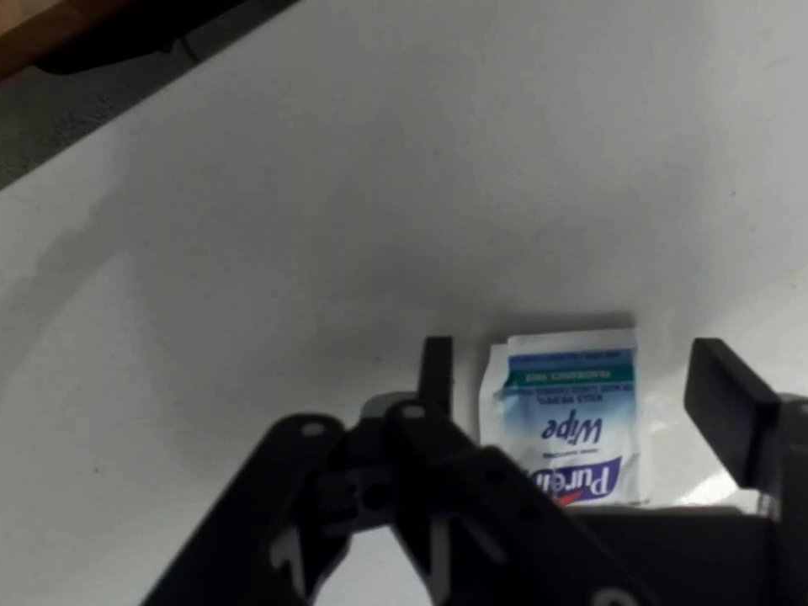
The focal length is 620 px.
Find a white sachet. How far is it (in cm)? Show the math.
Position in the image: (575, 404)
Edges: (480, 421), (637, 416)
Span in pixels = sqrt((637 - 480)^2 + (421 - 416)^2) = 157 px
Actual span: about 4.4 cm
Distance from the camera = focal length * actual span / span in pixels = 620 * 4.4 / 157 = 17.4 cm
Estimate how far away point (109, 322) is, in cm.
17.1
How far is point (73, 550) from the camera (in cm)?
17.2
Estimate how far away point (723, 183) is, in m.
0.18
